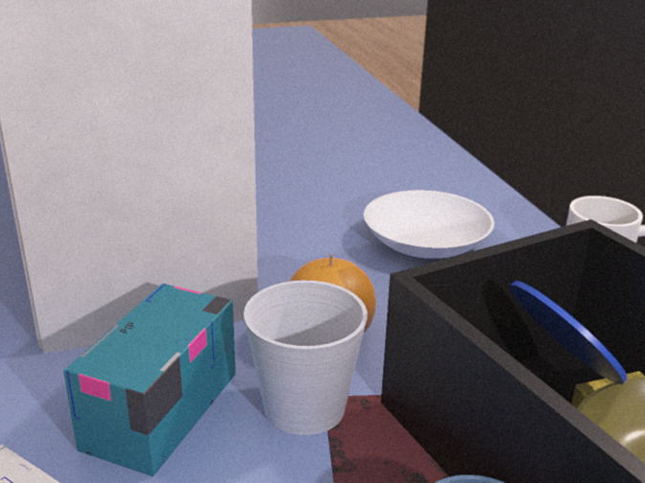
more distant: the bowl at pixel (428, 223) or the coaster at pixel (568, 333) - The bowl
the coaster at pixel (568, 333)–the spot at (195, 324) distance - 270 millimetres
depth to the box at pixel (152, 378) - 521 millimetres
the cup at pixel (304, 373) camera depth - 543 millimetres
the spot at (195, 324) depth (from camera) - 578 millimetres
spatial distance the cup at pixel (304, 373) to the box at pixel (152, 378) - 105 millimetres
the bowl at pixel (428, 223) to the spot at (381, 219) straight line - 58 millimetres
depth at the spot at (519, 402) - 460 millimetres
